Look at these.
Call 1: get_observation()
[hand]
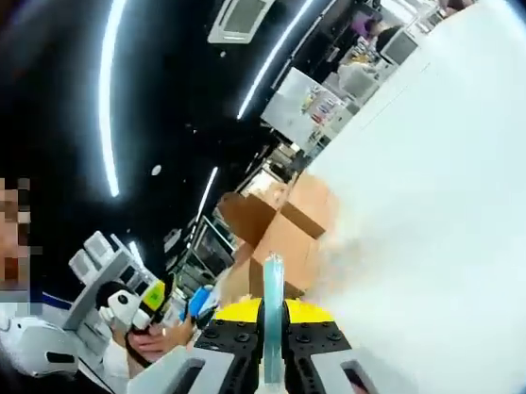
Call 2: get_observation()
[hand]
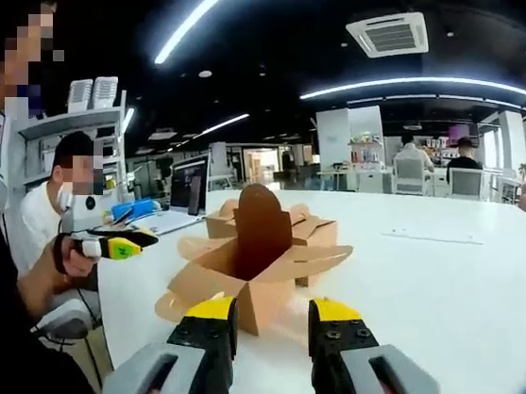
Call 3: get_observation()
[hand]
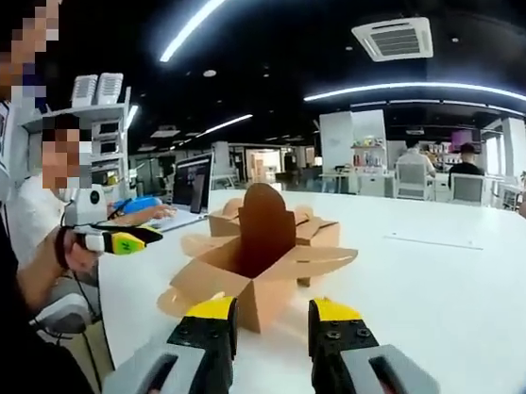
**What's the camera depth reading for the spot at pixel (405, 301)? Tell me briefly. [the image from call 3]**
I'd estimate 0.197 m.

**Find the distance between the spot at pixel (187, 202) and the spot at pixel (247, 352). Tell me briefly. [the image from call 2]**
I get 0.749 m.

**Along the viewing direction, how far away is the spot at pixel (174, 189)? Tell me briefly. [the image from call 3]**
0.954 m, roughly.

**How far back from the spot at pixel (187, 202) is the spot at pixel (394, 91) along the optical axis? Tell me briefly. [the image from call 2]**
Estimated 2.406 m.

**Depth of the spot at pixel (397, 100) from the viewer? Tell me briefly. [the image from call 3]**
Its depth is about 3.516 m.

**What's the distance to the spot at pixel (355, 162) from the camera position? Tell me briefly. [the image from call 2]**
The depth is 3.563 m.

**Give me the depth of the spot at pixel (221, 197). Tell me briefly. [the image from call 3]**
1.323 m or so.

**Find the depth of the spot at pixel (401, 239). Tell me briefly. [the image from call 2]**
About 0.378 m.

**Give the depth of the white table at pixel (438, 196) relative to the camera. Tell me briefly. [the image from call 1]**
It's about 0.118 m away.

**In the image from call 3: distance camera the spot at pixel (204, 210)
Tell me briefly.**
0.760 m or so.

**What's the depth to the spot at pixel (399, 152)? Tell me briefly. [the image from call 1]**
The camera is 0.229 m from the spot at pixel (399, 152).

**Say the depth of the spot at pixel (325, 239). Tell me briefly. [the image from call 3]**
Depth: 0.296 m.

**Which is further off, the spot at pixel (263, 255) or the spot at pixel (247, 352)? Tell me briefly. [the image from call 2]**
The spot at pixel (263, 255) lies farther out.

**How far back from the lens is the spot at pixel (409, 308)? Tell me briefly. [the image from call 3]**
I'd say 0.181 m.

